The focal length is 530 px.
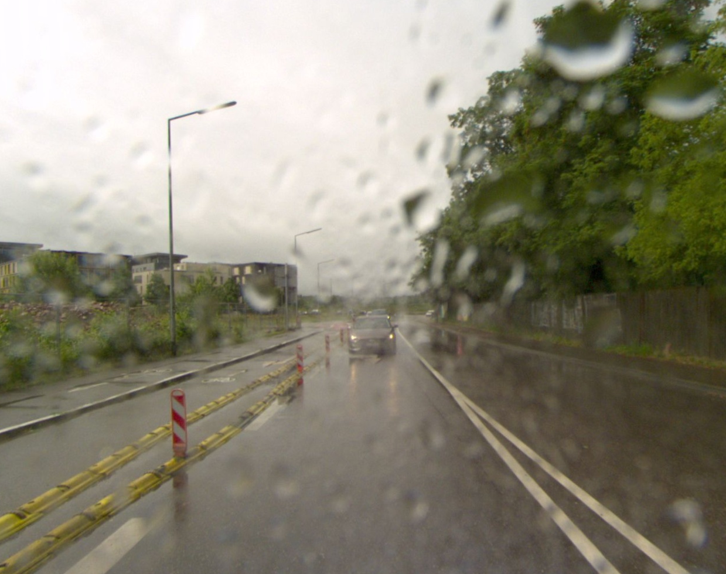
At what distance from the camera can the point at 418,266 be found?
6190 cm

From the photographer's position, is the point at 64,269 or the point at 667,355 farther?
the point at 64,269

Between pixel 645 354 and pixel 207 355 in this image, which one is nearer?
pixel 645 354

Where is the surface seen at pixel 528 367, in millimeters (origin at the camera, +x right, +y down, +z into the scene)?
(9179, 4451, 28776)

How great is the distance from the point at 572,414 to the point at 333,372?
13.1 meters

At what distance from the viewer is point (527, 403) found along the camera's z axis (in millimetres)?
9585

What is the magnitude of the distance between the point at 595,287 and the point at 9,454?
72.0 ft

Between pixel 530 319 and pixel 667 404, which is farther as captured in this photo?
pixel 530 319

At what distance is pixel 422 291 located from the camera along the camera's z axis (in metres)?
62.3

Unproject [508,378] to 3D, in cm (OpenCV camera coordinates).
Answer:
(362, 226, 1282)

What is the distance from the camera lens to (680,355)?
1456cm

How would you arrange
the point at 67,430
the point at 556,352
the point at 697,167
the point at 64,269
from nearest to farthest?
the point at 67,430 < the point at 697,167 < the point at 556,352 < the point at 64,269

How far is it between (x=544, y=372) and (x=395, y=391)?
1701cm

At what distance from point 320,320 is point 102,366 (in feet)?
200

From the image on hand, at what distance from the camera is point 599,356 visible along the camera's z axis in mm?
17070

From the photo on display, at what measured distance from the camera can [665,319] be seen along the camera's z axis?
15.5 meters

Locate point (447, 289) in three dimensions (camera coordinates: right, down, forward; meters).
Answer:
(7.31, 0.35, 45.15)

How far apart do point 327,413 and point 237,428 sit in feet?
6.11

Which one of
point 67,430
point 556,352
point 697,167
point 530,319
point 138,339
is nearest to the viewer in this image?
point 67,430

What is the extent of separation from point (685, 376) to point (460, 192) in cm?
1885

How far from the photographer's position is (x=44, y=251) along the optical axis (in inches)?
2406

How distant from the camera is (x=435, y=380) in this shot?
41.1 ft

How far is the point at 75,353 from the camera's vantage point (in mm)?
14246
